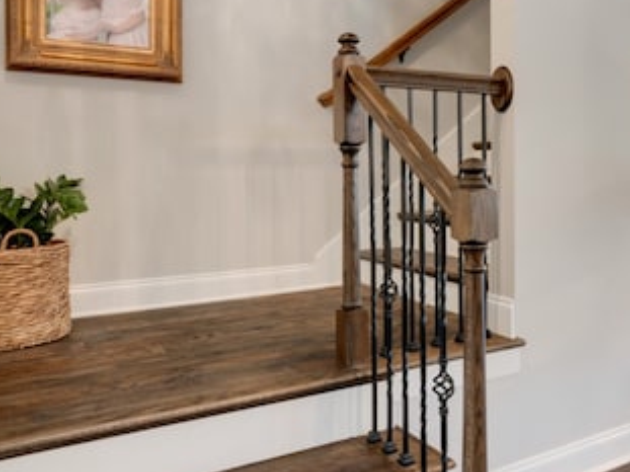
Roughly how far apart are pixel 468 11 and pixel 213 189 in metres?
1.71

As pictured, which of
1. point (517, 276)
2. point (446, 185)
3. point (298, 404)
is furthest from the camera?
point (517, 276)

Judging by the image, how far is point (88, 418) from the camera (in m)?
1.76

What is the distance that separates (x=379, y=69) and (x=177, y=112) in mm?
1239

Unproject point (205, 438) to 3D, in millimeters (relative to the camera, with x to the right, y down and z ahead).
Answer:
(-282, 534, 1843)

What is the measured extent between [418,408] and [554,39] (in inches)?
55.4

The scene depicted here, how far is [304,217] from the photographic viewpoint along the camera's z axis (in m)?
3.27

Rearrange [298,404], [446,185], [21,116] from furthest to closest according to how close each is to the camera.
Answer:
[21,116]
[298,404]
[446,185]

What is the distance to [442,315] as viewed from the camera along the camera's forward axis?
1.67m

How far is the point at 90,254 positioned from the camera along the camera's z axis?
9.40 ft

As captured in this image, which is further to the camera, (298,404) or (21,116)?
(21,116)

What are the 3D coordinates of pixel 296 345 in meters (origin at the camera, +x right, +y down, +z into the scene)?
(-0.05, 0.37, 2.32)

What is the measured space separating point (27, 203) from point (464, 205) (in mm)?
1730

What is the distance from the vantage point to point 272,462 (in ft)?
6.27

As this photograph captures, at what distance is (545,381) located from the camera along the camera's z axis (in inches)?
94.0

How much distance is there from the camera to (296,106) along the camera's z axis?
3.20m

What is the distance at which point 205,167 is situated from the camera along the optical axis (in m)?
3.03

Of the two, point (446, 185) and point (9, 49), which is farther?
point (9, 49)

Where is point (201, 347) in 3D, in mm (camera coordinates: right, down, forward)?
(-379, 376, 2350)

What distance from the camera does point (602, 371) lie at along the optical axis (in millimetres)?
2532

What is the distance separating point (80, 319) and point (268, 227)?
2.95 feet

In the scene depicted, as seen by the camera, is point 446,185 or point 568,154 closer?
point 446,185

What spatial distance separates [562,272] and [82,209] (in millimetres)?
1758
